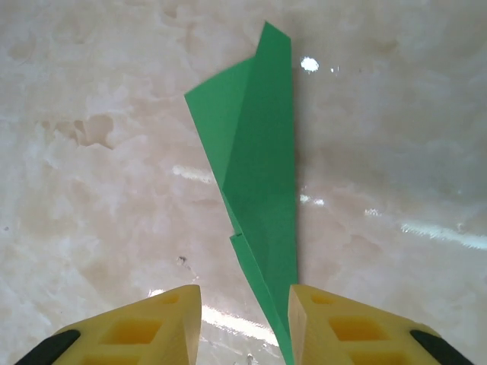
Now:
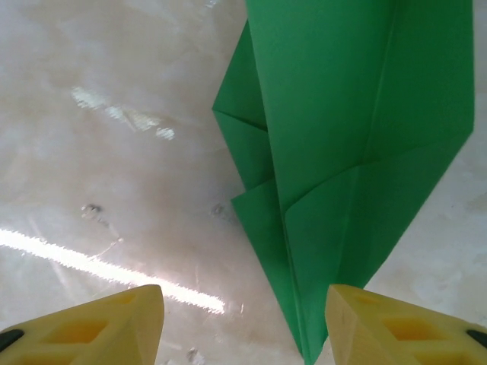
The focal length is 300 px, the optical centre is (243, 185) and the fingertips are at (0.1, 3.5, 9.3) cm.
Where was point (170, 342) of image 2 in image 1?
[235, 349]
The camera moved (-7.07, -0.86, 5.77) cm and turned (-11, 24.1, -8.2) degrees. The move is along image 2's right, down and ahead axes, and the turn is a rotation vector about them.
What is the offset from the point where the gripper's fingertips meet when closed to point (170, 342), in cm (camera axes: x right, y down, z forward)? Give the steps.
Match in image 1: (235, 349)
Lens distortion: small
With the camera's turn undone = (235, 349) rotated by (11, -24.1, 8.2) degrees = (84, 282)
Disparity in x = 84 - 170 = -86 px
Pixels from centre = 84 - 243 = -159 px
Depth = (focal length * move right - pixels from centre * move ahead) / disparity = (300 * (-7.07) - (-159) * 5.77) / (-86) = (-2121 - (-917.43)) / (-86) = -1203.57 / (-86) = 14.0 cm
Right of the camera = (x - centre x) * depth / focal length = (170 - 243) * 14.0 / 300 = -3.4 cm
Down from the camera = (y - centre y) * depth / focal length = (342 - 185) * 14.0 / 300 = 7.3 cm
Offset = (right, down, depth) - fingertips = (-3.4, 7.3, 14.0) - (0.1, 3.5, 9.3) = (-3.5, 3.8, 4.7) cm
If I closed now, would that point be between the fingertips? no
